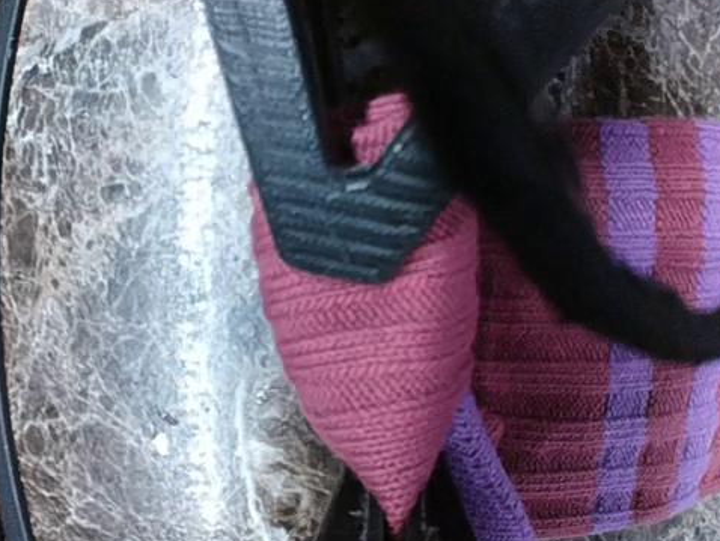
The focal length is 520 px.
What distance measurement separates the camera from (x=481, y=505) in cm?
7.8

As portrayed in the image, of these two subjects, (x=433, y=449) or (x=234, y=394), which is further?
(x=234, y=394)

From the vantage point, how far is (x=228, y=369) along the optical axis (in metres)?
0.101

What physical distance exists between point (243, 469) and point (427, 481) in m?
0.051

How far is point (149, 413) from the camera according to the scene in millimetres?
102

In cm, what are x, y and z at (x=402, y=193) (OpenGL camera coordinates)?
(0.5, 0.9, -6.1)

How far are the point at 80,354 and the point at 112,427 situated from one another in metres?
0.017

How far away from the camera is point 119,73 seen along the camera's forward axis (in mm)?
97

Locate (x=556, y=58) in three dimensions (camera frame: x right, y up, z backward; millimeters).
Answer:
(20, 23, -48)

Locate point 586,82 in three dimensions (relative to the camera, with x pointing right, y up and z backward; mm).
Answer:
(48, 41, -98)

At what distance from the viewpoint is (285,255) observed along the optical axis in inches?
2.66

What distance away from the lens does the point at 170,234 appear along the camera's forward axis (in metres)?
0.099

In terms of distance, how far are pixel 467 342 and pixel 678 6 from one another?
3.89 inches

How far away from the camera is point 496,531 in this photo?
7.8 cm

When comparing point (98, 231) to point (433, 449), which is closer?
point (433, 449)

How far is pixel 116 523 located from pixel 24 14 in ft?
0.405

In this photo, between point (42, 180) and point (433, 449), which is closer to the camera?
point (433, 449)

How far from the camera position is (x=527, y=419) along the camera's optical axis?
9.1cm

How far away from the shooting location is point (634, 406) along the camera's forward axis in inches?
3.50

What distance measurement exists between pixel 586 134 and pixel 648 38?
0.037 m
